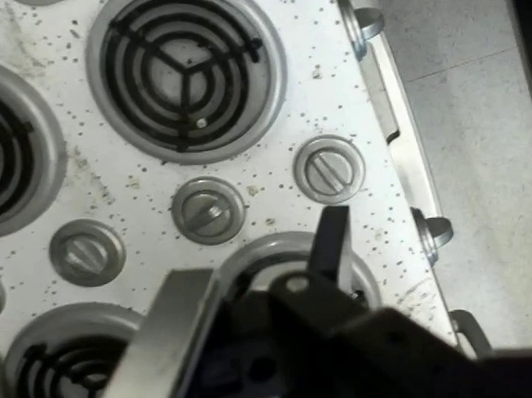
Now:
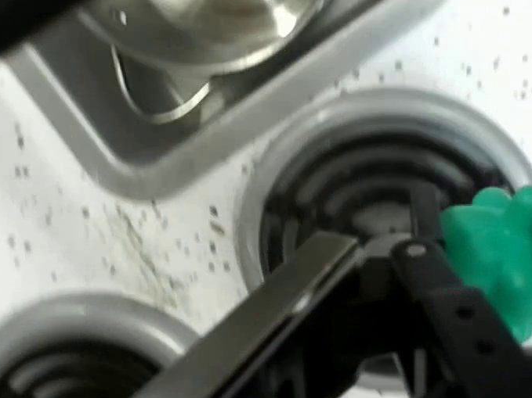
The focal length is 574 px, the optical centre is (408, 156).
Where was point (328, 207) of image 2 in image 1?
[150, 35]
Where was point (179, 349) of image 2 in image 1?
[29, 107]
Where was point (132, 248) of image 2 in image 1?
[10, 33]
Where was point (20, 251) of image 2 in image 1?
out of view
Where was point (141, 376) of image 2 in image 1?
out of view
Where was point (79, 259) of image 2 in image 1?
out of view
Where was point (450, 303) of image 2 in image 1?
on the gripper
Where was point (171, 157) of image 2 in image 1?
out of view
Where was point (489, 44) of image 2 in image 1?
out of view
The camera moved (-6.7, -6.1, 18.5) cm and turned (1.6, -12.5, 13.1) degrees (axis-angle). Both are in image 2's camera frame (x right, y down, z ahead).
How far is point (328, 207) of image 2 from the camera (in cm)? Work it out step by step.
Match in image 1: (150, 35)
Lens distortion: small
Corrected for the turn = (150, 35) rotated by (-1.6, 12.5, -13.1) degrees = (272, 103)
Parallax in y = 103 − 207 = -104 px
Pixels from centre = 103 − 156 = -53 px
Depth = (focal length × move down − pixels from centre × move ahead) / parallax = (574 × (-6.1) − (-53) × 18.5) / (-104) = (-3501.4 − (-980.5)) / (-104) = -2520.9 / (-104) = 24.2 cm
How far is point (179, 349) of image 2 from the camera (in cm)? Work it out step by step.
Match in image 1: (29, 107)
Lens distortion: small
Corrected for the turn = (29, 107) rotated by (-1.6, 12.5, -13.1) degrees = (188, 192)
Parallax in y = 192 − 349 = -157 px
Pixels from centre = 192 − 156 = 36 px
Depth = (focal length × move down − pixels from centre × move ahead) / parallax = (574 × (-6.1) − 36 × 18.5) / (-157) = (-3501.4 − 666) / (-157) = -4167.4 / (-157) = 26.5 cm
